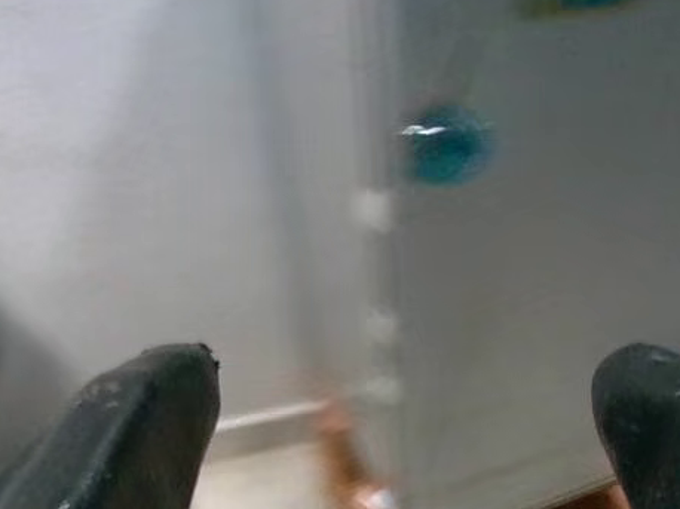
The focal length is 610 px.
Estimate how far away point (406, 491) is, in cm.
69.6
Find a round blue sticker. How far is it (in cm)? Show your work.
Position in the image: (444, 144)
Endpoints: (412, 177), (475, 114)
Size in the image = sqrt((475 - 412)**2 + (177 - 114)**2) = 89 px
Actual size ~ 6.8 cm
Distance from the camera = focal length * actual size / size in the image = 610 * 6.8 / 89 = 46.6 cm
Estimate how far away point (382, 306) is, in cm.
57.7
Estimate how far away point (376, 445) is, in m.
0.766
